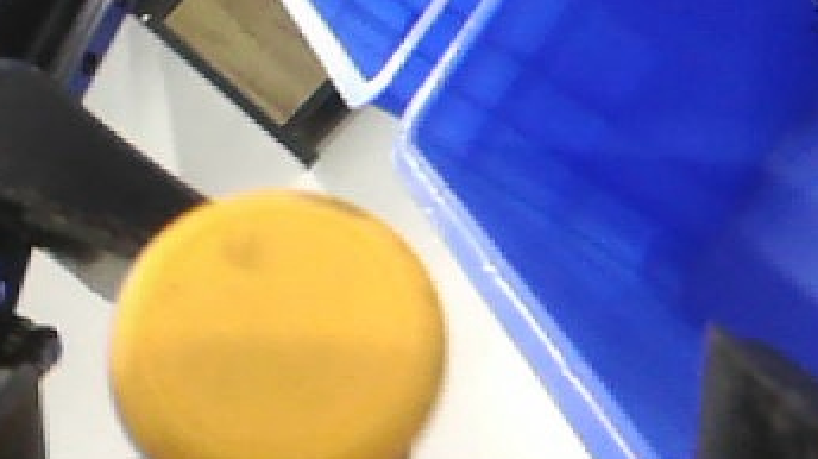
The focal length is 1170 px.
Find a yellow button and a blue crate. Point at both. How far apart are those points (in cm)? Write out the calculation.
Yellow button: at (277, 343), depth ~ 13.0 cm
Blue crate: at (643, 148), depth ~ 53.8 cm
Offset across the image ~ 14.4 cm
Depth offset = 53.8 - 13.0 = 40.8 cm
Straight-line distance = sqrt(offset across the image**2 + depth offset**2) = sqrt(14.4**2 + 40.8**2) = 43.3 cm
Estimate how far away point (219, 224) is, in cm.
14.0
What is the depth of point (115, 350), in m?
0.132
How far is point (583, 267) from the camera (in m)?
0.491
